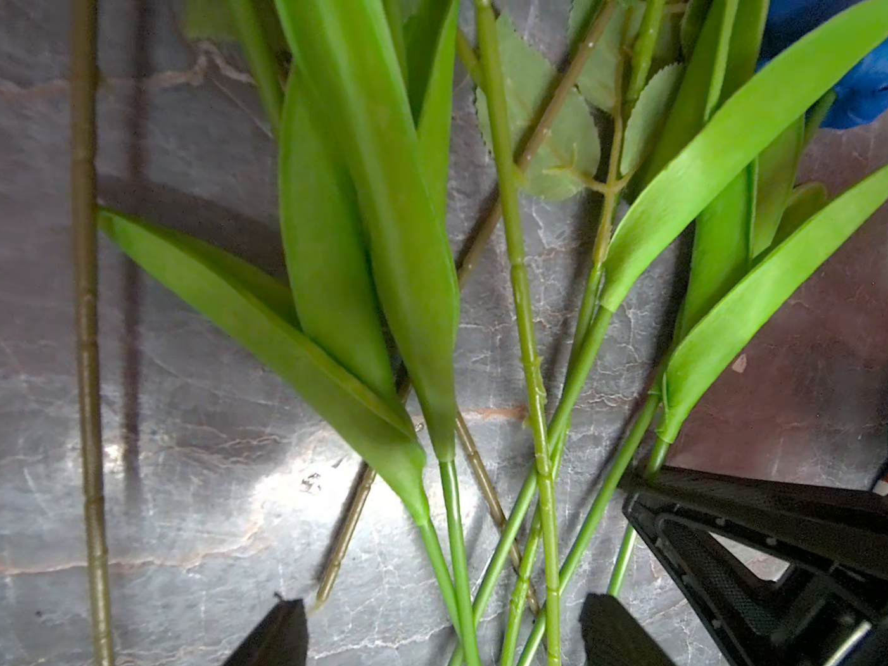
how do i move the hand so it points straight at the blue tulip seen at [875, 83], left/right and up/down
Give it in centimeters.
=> You'd go 14.6 centimetres to the right and 10.6 centimetres up.
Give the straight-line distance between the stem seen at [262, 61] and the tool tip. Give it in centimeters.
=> Around 11.5 centimetres, I'd say.
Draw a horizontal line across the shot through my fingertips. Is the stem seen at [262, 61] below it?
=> No.
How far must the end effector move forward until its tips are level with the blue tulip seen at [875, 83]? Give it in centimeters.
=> 10.9 centimetres.
